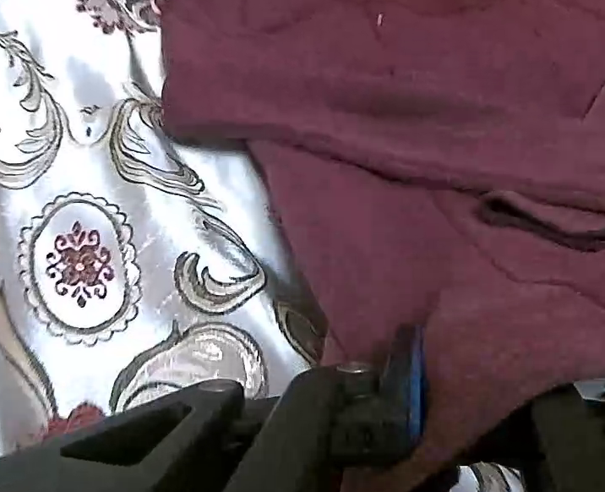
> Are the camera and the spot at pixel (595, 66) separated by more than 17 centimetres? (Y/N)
Y
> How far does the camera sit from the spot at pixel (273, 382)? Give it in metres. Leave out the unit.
0.241
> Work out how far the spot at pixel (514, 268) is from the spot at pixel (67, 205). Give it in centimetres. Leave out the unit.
21.9
